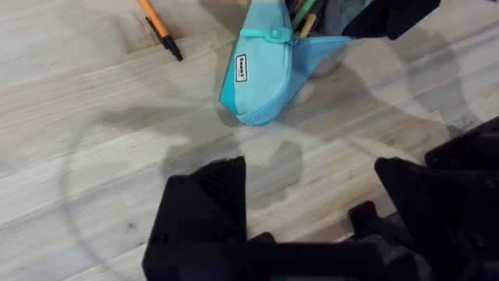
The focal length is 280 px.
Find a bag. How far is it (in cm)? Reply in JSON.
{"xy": [276, 58], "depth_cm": 31.8}
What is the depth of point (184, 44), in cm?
36.6
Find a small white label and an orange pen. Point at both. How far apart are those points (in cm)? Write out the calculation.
Small white label: at (242, 65), depth ≈ 35.0 cm
Orange pen: at (154, 22), depth ≈ 34.7 cm
Offset in the image plane ≈ 11.8 cm
Depth offset = 35.0 - 34.7 = 0.3 cm
Straight-line distance = sqrt(offset in the image plane^2 + depth offset^2) = sqrt(11.8^2 + 0.3^2) = 11.8 cm
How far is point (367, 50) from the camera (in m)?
0.443
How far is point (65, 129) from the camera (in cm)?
33.3
